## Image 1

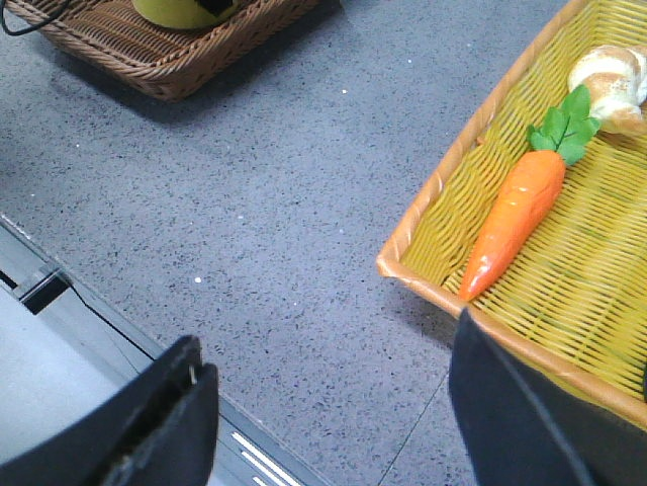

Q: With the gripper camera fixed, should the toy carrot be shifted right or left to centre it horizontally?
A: Left.
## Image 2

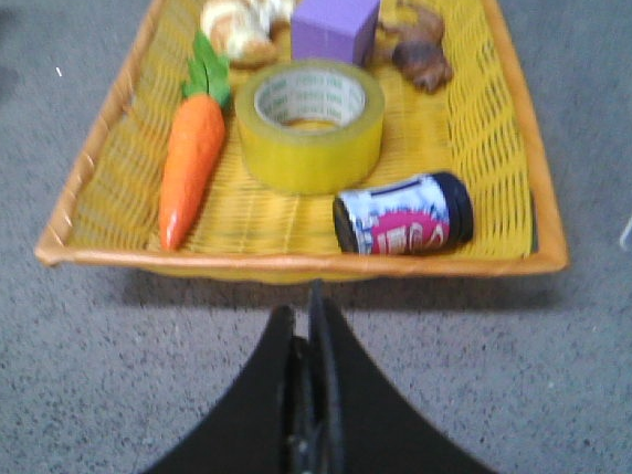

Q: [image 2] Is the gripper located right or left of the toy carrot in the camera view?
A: Right.
